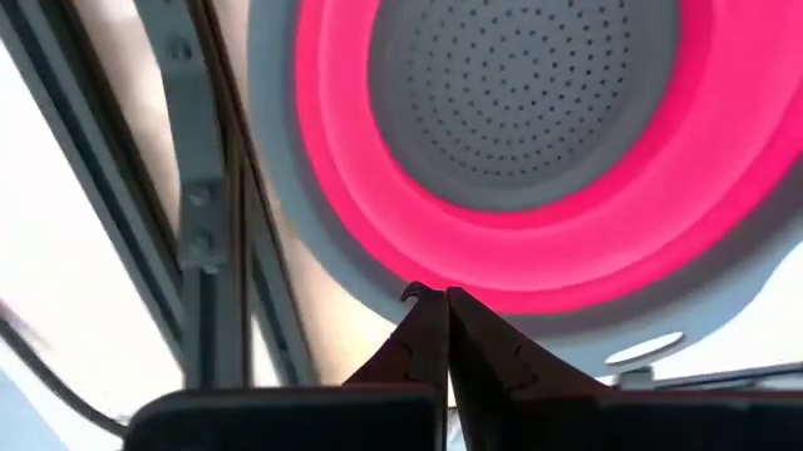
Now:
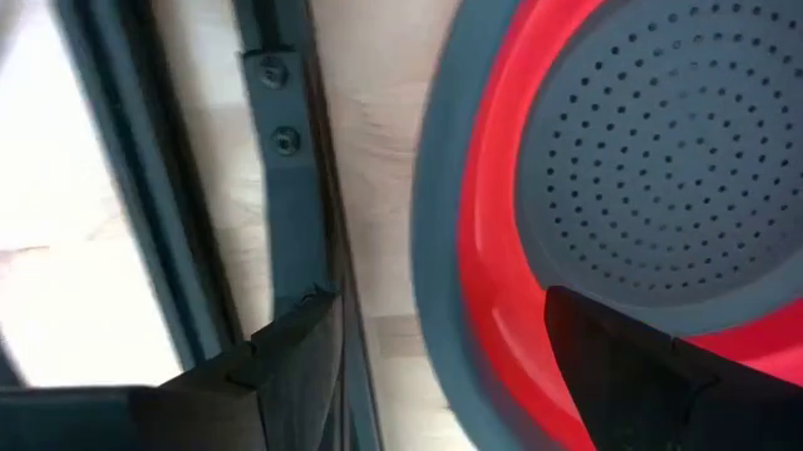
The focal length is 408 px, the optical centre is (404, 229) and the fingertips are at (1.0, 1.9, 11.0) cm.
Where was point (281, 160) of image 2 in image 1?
[175, 66]
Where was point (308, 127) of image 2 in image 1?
[195, 36]
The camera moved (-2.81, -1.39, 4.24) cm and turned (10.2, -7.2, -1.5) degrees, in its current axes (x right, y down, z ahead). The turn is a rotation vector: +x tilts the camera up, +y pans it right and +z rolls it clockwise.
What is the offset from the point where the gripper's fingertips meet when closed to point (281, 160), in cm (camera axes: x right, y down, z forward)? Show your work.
Same point in image 1: (175, 66)
Lens distortion: small, but there's too little parallax to triangulate reliably
Depth by eye ≈ 13.3 cm
Right of the camera = (x − centre x) × depth ÷ focal length = (281 − 404) × 13.3 ÷ 408 = -4.0 cm
Down from the camera = (y − centre y) × depth ÷ focal length = (160 − 229) × 13.3 ÷ 408 = -2.2 cm
From the fingertips = (right, down, depth) − fingertips = (-4.0, -2.2, 13.3) − (1.0, 1.9, 11.0) = (-5.0, -4.1, 2.3) cm
If I closed now, would that point be between the fingertips? no
